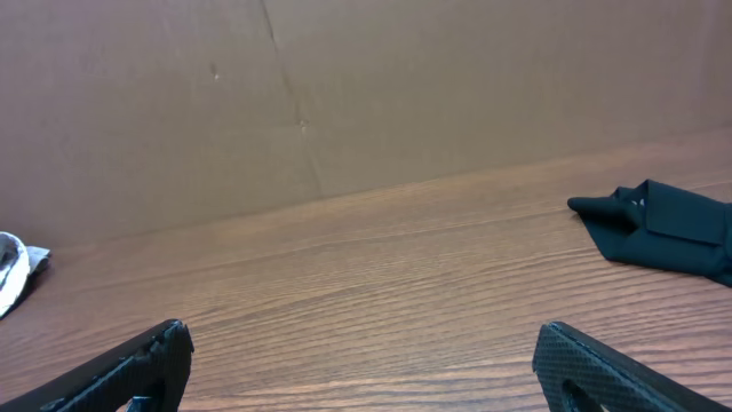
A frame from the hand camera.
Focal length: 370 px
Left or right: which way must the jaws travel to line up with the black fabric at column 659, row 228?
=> Right, as far as I can tell.
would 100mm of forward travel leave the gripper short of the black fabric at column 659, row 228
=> Yes
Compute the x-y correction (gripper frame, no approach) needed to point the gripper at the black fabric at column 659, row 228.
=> It's 277mm to the right and 92mm down in the gripper's frame.
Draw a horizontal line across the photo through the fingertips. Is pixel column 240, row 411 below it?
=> Yes.
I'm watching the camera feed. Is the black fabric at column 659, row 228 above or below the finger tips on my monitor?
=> In the photo, the black fabric at column 659, row 228 is above the finger tips.
